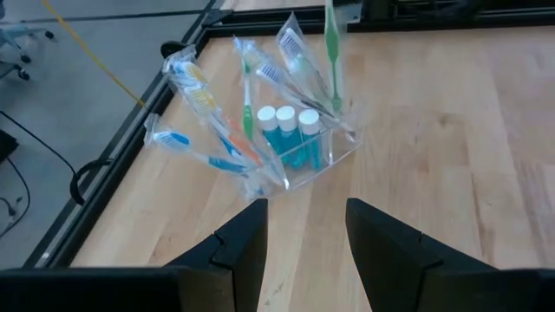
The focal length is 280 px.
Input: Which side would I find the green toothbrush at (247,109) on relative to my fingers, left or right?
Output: left
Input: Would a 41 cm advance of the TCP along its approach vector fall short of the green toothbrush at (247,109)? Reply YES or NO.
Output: NO
